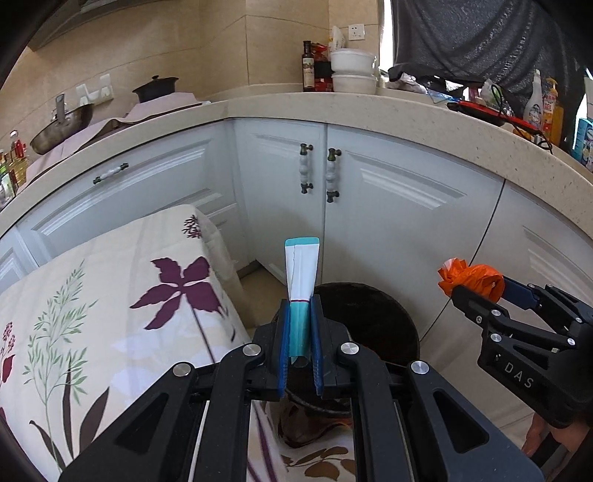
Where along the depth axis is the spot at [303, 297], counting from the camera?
I'd say 4.7 in.
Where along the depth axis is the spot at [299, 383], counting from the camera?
I'd say 14.0 in.
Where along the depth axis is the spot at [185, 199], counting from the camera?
I'd say 26.5 in.
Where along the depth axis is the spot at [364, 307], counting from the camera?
I'd say 18.4 in.
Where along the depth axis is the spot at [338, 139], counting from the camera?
I'd say 16.0 in.
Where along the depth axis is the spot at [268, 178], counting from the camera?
I'd say 25.5 in.
